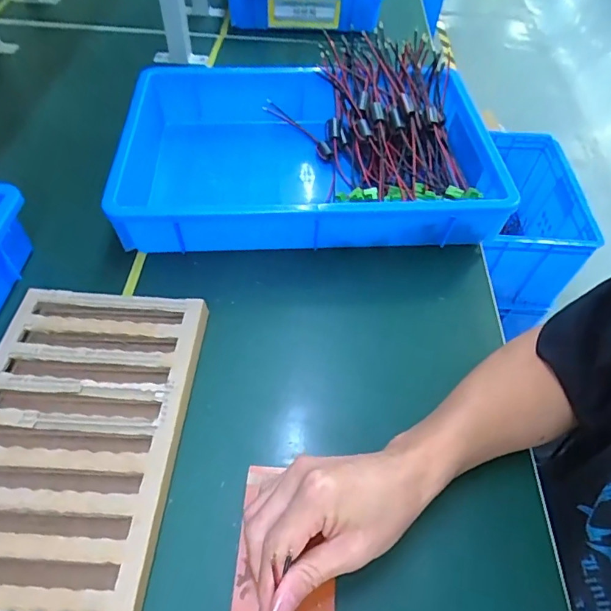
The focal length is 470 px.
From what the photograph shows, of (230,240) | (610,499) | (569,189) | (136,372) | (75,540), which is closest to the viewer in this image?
(610,499)

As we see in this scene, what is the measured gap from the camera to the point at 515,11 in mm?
1749

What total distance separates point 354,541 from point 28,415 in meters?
0.28

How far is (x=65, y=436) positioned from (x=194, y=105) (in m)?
0.44

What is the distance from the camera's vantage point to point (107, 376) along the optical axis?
425 mm

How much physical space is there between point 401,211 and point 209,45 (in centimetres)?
50.0

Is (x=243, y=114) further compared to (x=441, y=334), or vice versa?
(x=243, y=114)

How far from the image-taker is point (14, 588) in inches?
12.45

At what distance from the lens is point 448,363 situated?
1.719 feet

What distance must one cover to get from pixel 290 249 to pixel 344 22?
0.44 m

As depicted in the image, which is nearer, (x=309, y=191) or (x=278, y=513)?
(x=278, y=513)

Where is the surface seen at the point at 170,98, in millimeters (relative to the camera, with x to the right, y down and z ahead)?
(-175, -269, 607)

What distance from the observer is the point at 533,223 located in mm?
1122

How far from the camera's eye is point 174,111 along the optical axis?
61.7cm

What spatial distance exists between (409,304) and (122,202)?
12.85 inches

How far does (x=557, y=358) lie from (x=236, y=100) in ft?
1.65

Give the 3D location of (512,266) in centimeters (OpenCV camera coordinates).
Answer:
(44.0, -8.3, 99.2)

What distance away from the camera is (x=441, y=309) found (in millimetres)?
541

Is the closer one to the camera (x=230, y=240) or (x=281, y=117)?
(x=230, y=240)

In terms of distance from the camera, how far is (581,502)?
0.35 metres

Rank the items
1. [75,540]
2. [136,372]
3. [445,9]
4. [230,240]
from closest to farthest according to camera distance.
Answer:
[75,540] → [136,372] → [230,240] → [445,9]

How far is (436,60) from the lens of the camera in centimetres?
60.0

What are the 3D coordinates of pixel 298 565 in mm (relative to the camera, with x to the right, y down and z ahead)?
(-5, 165, 298)
